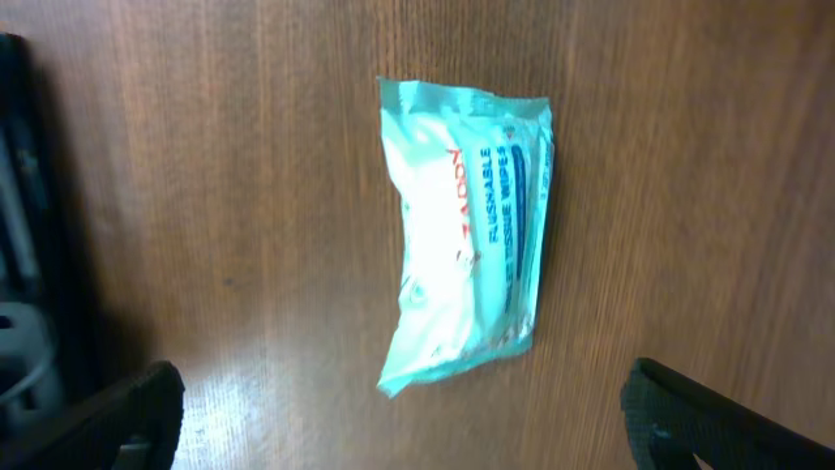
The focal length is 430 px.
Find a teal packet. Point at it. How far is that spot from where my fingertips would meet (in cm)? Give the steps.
Where the fingertips would meet: at (414, 386), depth ≈ 9.5 cm
Teal packet: at (467, 137), depth ≈ 14.9 cm
Ahead = object depth - fingertip depth = 14.9 - 9.5 = 5.4 cm
Right of the fingertips ≈ 1.8 cm
Down from the fingertips ≈ -6.8 cm
Straight-line distance = √(ahead² + right² + down²) = √(5.4² + 1.8² + (-6.8)²) = 8.9 cm
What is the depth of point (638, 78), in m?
0.180
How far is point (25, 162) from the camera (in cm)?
16.8
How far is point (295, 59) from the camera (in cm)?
17.4
